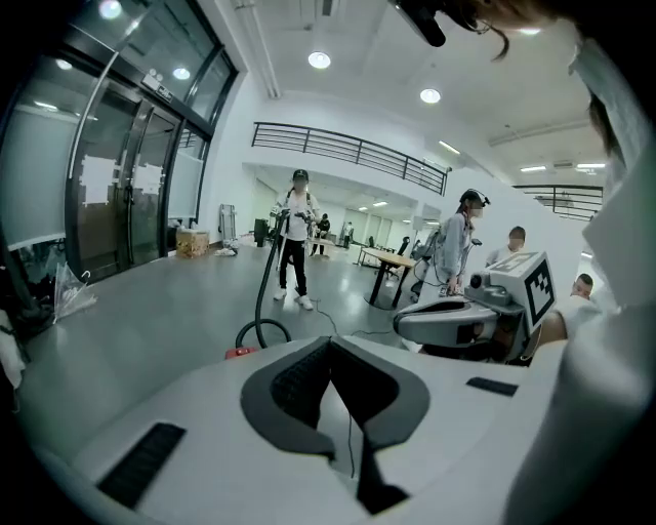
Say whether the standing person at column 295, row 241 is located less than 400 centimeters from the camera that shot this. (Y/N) Y.
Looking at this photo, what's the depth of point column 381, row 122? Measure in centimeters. Roughly 379.3 centimeters.
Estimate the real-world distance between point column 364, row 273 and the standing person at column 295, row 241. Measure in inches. Roughly 102.0 inches.
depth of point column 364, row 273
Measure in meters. Roughly 3.969 meters.
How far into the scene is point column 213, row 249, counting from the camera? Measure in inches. Roughly 124.8 inches.
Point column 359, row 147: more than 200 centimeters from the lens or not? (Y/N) Y.
